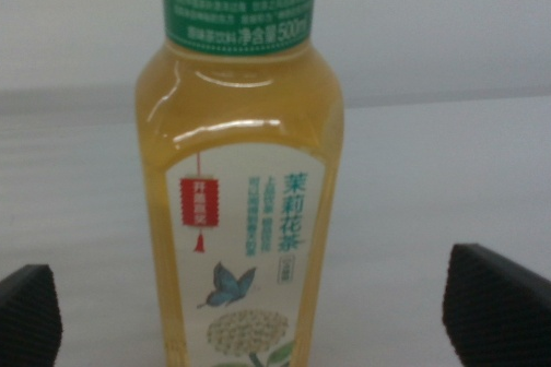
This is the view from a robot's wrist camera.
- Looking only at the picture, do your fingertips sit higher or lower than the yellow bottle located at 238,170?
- Lower
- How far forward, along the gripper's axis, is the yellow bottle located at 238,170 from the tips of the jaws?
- Approximately 0.020 m
